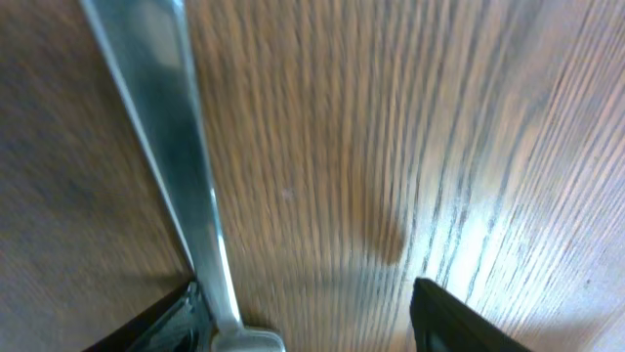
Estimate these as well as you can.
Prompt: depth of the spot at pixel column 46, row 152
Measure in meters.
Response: 0.07 m

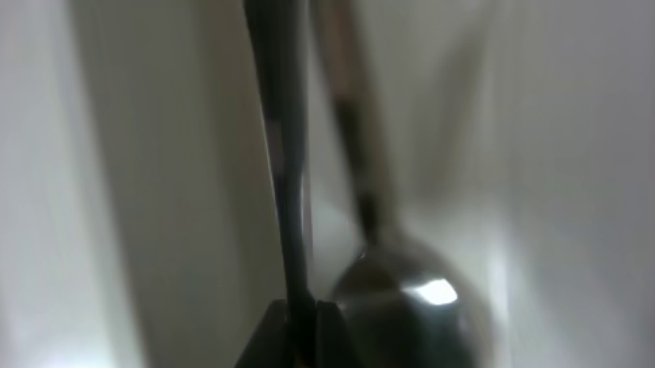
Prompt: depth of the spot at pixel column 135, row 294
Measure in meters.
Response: 0.13 m

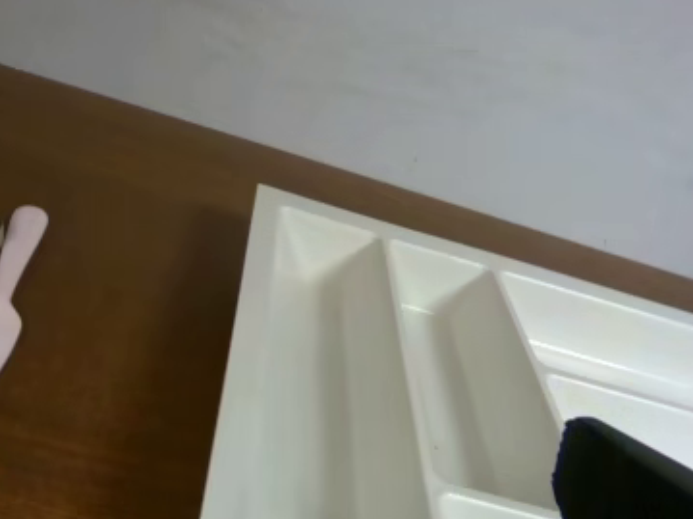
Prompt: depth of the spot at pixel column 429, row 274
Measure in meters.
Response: 0.45 m

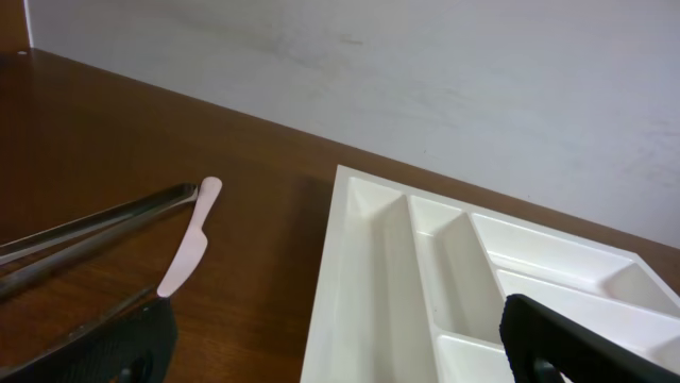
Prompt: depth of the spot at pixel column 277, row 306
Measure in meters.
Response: 0.30 m

